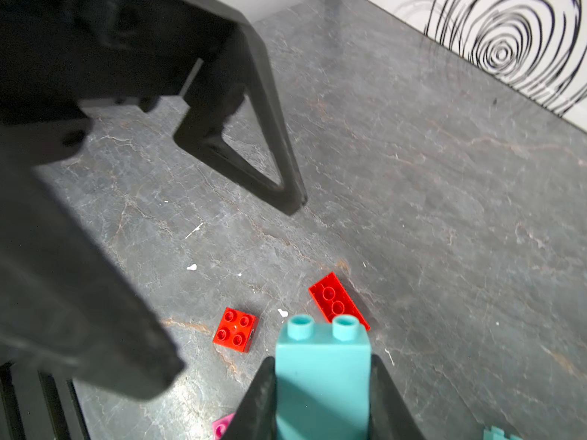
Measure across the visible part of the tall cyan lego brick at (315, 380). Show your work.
True size ≈ 3.0 cm
Opposite edges: (277, 380), (369, 380)
Size in the image = 369 - 277 = 92 px
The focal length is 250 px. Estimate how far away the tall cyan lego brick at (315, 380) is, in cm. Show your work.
Distance from the camera = focal length × true size / size in the image = 250 × 3.0 / 92 = 8.2 cm
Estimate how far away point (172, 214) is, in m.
0.317
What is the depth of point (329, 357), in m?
0.081
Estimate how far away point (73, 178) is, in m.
0.337
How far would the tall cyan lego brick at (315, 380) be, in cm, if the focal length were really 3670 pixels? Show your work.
Distance from the camera = focal length × true size / size in the image = 3670 × 3.0 / 92 = 119.7 cm
